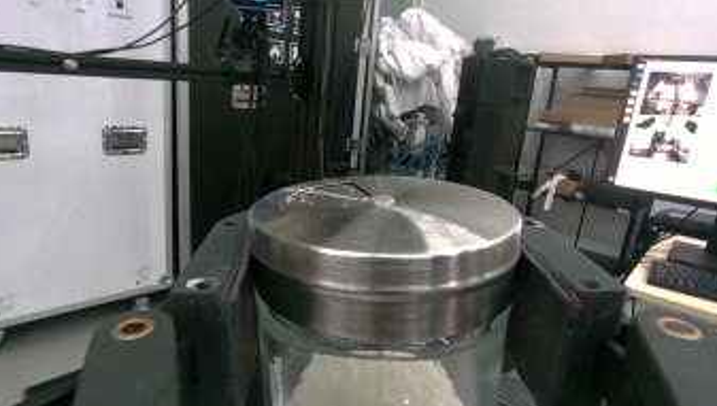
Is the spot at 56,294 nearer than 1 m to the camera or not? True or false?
False.
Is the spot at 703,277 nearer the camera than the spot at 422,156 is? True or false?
True.
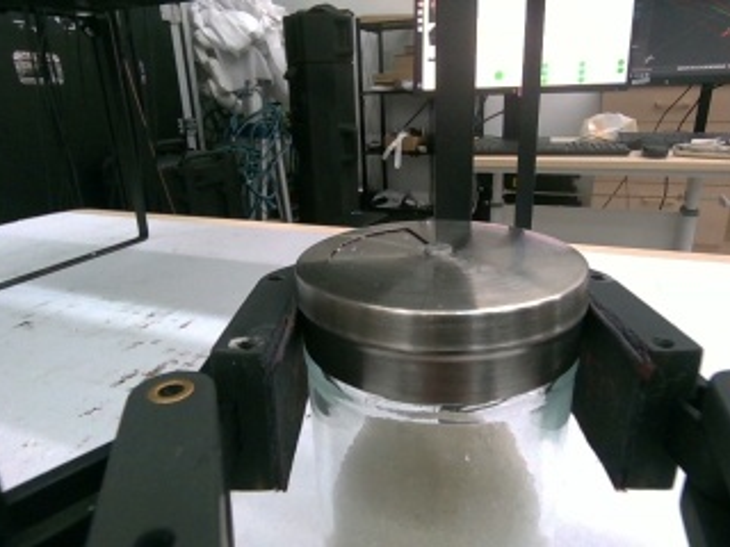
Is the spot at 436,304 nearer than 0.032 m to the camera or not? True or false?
False.
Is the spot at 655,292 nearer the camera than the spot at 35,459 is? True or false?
False.
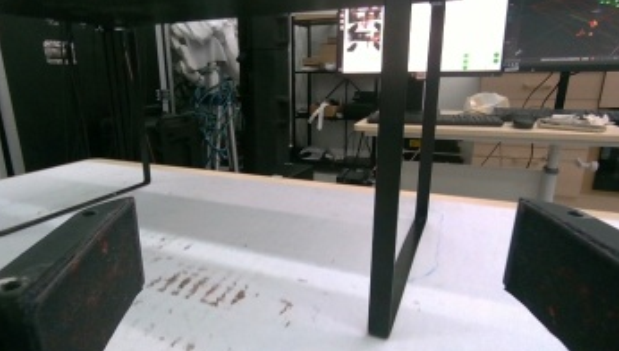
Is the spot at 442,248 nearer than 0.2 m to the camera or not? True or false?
False.
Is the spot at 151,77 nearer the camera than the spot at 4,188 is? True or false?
False.
